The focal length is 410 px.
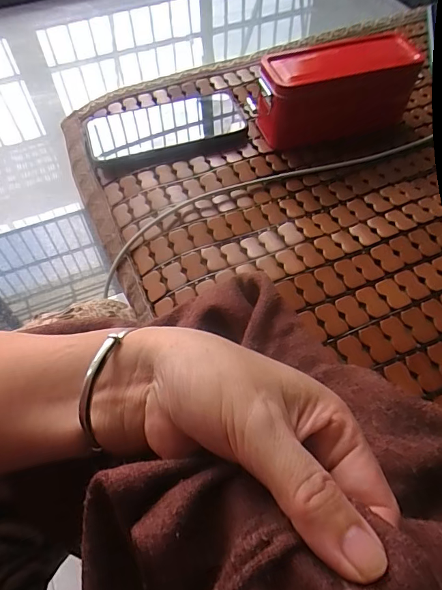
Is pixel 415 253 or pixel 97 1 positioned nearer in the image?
pixel 415 253

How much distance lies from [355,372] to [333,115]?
12.18 inches

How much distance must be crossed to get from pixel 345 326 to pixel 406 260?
0.083 meters

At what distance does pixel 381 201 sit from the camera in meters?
0.375

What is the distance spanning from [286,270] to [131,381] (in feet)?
0.585

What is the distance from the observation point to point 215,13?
2.089m

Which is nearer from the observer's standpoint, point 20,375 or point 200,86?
point 20,375

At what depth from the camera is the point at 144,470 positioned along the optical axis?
0.170 meters

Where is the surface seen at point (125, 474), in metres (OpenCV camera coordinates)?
(-0.040, 0.075, 0.169)

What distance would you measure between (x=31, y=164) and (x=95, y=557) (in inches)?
112.25

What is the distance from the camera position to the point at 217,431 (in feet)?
0.503

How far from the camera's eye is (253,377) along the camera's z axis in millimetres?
164

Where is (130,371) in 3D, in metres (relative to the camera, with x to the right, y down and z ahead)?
(-0.042, 0.035, 0.189)

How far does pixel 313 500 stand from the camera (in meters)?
0.134

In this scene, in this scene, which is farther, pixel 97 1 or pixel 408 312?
pixel 97 1

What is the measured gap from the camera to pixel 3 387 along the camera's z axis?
211 mm

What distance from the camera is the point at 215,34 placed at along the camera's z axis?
2.258 m

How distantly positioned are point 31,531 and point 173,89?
17.91 inches

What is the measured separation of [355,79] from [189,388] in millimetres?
350

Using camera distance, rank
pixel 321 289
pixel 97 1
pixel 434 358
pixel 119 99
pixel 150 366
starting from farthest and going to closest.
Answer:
pixel 97 1
pixel 119 99
pixel 321 289
pixel 434 358
pixel 150 366

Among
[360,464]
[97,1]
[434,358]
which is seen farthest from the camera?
[97,1]

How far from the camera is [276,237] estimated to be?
0.355 meters

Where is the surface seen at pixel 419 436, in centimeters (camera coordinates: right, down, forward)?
(9.4, 6.7, 19.5)
